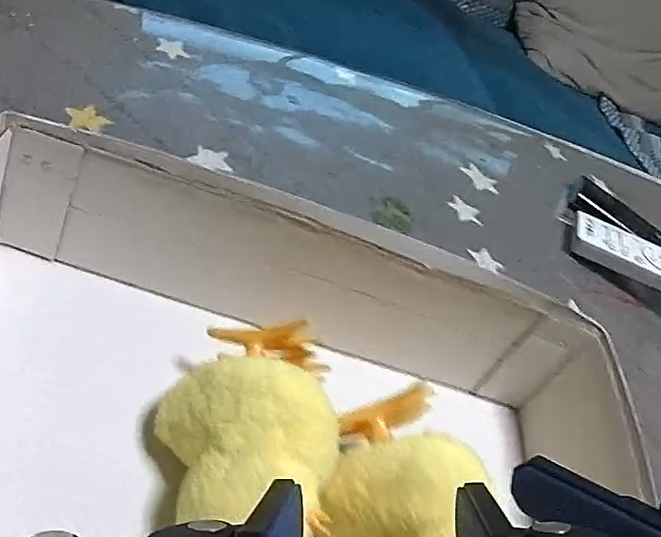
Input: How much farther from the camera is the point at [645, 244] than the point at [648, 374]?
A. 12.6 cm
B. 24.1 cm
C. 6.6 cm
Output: C.
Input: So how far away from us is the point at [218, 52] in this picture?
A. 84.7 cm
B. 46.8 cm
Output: B.
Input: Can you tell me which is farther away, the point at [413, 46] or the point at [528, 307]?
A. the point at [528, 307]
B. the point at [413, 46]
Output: B.
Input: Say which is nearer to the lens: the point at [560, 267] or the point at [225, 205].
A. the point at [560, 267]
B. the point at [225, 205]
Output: B.
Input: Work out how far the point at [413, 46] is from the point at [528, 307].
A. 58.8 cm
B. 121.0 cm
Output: B.
